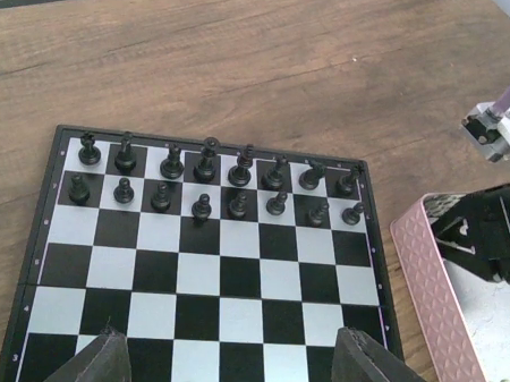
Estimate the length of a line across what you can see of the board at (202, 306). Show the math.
True size ≈ 27.9 cm
Edge pixels: (19, 285), (397, 330)
Apparent size = √((397 - 19)² + (330 - 285)²) = 381 px
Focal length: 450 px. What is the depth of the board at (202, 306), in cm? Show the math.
Depth = focal length × true size / apparent size = 450 × 27.9 / 381 = 33.0 cm
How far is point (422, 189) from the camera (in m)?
0.44
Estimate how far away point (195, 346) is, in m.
0.30
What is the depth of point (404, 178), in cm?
44.0
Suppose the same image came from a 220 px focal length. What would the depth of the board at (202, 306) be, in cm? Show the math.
Depth = focal length × true size / apparent size = 220 × 27.9 / 381 = 16.1 cm
